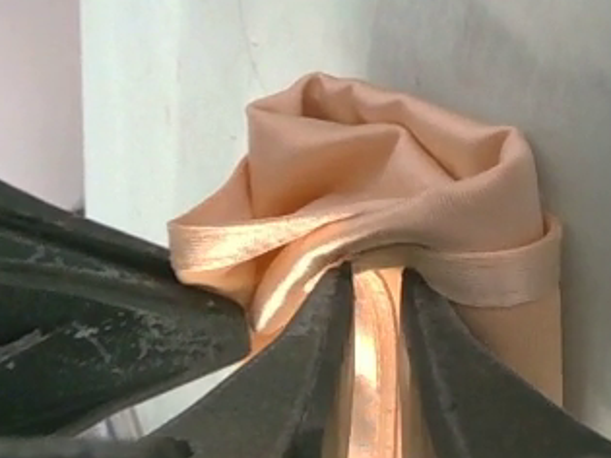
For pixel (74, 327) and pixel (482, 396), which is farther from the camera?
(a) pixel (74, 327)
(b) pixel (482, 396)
(a) pixel (74, 327)
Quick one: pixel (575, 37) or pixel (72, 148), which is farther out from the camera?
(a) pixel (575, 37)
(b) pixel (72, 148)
(b) pixel (72, 148)
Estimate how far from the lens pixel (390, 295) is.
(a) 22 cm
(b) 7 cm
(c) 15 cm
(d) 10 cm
(c) 15 cm
